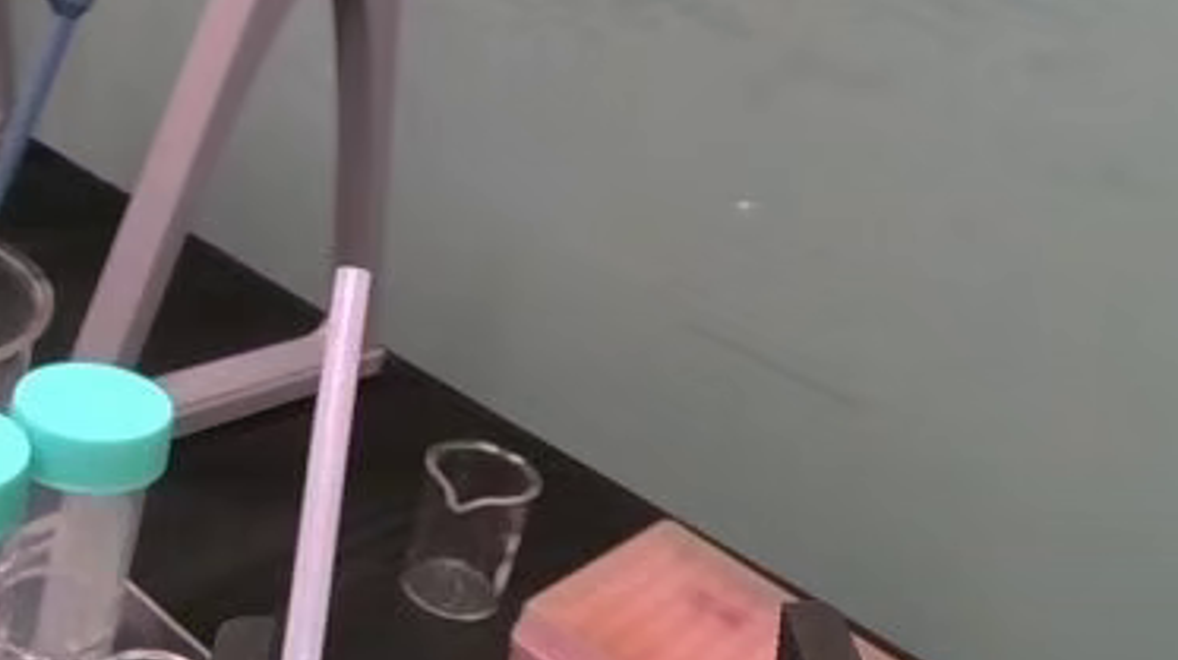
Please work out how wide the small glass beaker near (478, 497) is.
1.3 in.
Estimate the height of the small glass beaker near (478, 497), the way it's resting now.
1.9 in.
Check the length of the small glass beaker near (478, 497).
2.4 in.
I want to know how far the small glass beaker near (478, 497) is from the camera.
17.3 in.
